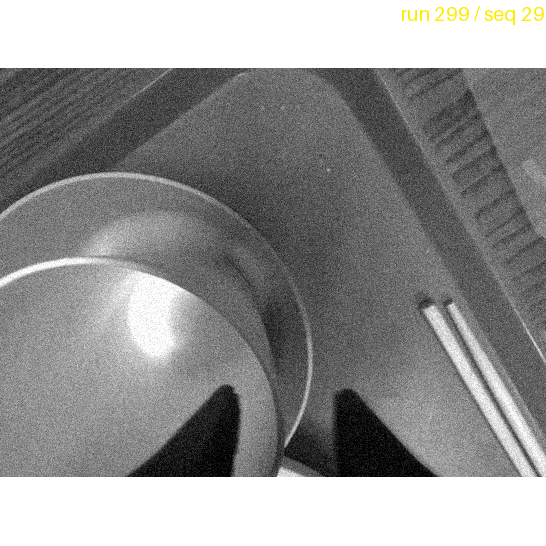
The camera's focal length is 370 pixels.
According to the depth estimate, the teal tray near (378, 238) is 160mm from the camera.
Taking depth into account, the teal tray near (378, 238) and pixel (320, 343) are 54mm apart.
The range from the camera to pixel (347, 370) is 172mm.
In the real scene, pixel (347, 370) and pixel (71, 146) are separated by 149mm, point to point.
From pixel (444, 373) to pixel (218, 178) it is 136mm.
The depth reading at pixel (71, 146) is 144mm.
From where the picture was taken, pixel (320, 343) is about 170mm away.
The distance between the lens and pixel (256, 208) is 160mm.
